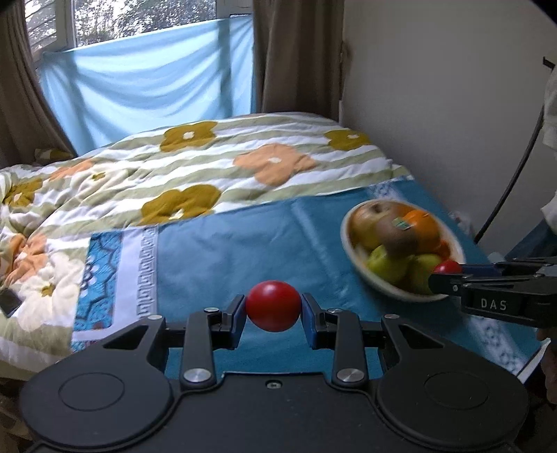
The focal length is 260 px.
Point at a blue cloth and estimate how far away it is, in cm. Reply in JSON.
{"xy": [107, 92], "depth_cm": 109.9}
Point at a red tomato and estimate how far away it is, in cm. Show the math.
Location: (273, 304)
Edge pixels: (273, 280), (273, 331)
Size in pixels = 331 - 280 = 51 px
Physical size ≈ 2.9 cm
Distance from the camera = focal length × physical size / size in pixels = 260 × 2.9 / 51 = 14.8 cm
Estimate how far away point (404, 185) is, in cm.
50.0
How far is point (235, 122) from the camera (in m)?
1.161
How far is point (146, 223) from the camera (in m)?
0.714
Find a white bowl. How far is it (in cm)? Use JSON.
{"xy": [366, 274], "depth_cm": 30.3}
